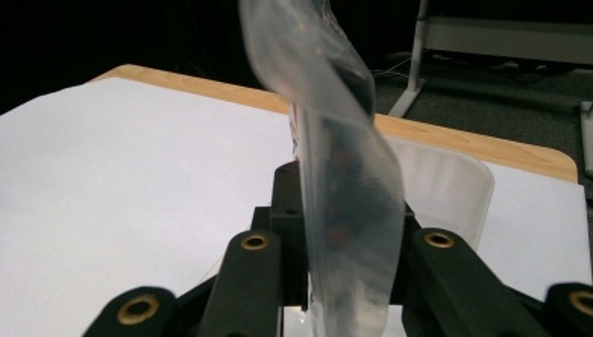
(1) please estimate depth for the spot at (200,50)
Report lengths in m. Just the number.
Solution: 1.533
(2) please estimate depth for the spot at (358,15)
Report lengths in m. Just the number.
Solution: 1.556
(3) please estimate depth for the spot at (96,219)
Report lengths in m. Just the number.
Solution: 0.338
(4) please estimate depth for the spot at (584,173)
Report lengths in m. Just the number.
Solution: 1.171
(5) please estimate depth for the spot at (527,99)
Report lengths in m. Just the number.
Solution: 1.556
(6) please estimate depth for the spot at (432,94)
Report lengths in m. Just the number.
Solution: 1.659
